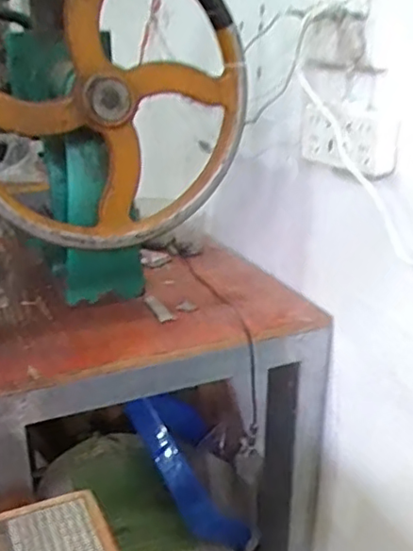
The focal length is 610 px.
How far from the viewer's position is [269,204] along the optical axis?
1074 mm

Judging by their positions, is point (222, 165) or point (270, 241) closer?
point (222, 165)

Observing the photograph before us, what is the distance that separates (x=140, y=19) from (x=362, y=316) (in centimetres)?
84.4

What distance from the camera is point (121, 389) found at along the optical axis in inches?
30.87

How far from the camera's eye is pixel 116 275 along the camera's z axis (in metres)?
0.907

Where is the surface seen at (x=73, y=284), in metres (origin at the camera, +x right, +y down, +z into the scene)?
(-0.197, 0.013, 0.905)

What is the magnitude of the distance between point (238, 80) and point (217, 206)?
0.391m

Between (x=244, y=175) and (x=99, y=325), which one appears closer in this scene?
(x=99, y=325)

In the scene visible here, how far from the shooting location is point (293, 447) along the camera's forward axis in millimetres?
972

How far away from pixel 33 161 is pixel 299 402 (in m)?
1.100

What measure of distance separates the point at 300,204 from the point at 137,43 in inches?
25.37

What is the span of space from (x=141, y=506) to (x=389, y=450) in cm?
53.5

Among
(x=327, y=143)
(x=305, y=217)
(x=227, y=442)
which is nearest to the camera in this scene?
(x=327, y=143)

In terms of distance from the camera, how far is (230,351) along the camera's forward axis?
33.14 inches

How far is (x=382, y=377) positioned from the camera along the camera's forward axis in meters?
0.841

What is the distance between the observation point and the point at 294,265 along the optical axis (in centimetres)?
104.2

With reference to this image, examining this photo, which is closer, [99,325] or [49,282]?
[99,325]

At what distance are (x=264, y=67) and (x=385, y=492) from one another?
67.4 cm

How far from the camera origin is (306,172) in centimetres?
92.0

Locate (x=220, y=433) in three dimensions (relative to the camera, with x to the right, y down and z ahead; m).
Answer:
(0.029, 0.338, 1.299)

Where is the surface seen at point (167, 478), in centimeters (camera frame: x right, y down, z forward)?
(-7.2, 37.6, 112.4)

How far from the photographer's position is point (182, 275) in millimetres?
1045

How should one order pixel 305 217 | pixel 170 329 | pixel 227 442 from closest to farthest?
1. pixel 170 329
2. pixel 305 217
3. pixel 227 442
